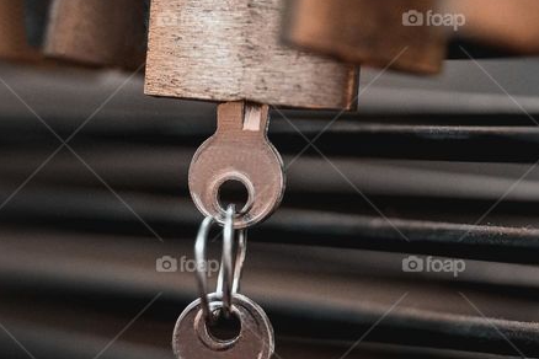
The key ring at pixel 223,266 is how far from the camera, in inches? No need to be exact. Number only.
9

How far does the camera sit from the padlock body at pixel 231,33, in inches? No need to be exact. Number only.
9

